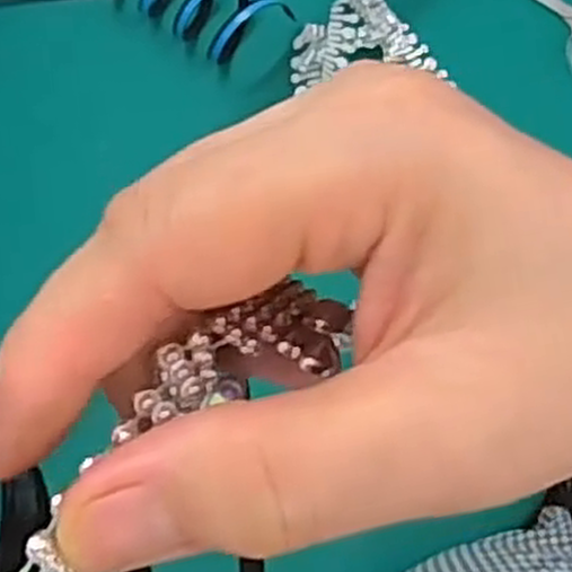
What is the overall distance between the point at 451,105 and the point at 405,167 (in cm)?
1.5

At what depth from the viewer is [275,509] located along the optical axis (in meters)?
0.128

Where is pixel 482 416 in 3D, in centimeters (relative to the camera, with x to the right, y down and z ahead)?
(2.8, 1.8, 12.5)

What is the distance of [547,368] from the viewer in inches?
4.98

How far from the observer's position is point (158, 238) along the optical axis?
0.402 feet

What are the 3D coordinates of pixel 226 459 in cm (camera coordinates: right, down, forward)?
(-0.7, 2.3, 12.9)

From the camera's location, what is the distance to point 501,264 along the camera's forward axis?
0.405ft

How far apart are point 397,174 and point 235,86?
54.2cm

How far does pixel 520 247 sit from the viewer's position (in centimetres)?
12.4

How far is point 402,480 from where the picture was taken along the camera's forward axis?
12.6 centimetres

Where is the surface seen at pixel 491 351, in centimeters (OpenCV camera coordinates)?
(2.9, 0.9, 12.5)

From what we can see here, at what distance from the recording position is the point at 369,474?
12.7 centimetres

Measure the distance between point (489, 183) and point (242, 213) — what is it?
35 mm

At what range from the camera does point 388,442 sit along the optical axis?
12.7cm

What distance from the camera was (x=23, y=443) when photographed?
132 mm
